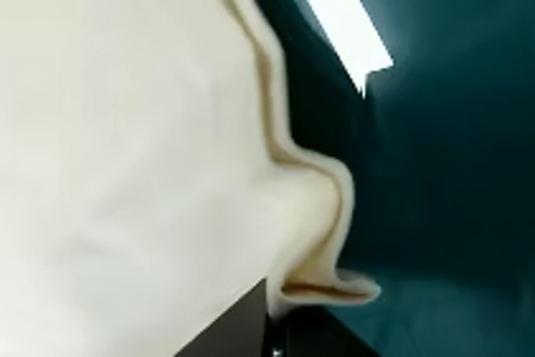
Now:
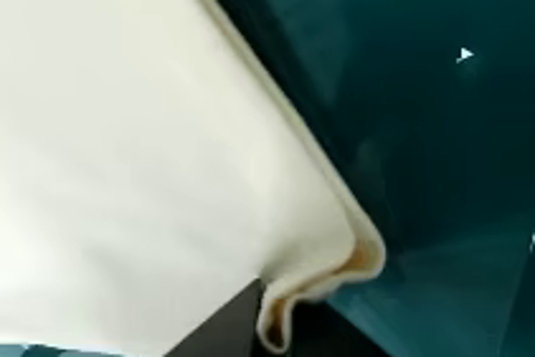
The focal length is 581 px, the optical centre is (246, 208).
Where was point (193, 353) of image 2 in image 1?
on the gripper
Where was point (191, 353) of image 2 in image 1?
on the gripper
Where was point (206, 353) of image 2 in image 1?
on the gripper
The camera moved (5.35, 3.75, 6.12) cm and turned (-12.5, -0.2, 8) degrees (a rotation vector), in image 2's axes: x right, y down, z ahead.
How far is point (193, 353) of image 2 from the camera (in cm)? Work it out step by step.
In image 1: it moves with the camera, so can't triangulate
Estimated depth ≈ 11.7 cm
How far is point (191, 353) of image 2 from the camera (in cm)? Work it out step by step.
In image 1: it moves with the camera, so can't triangulate
Estimated depth ≈ 11.6 cm
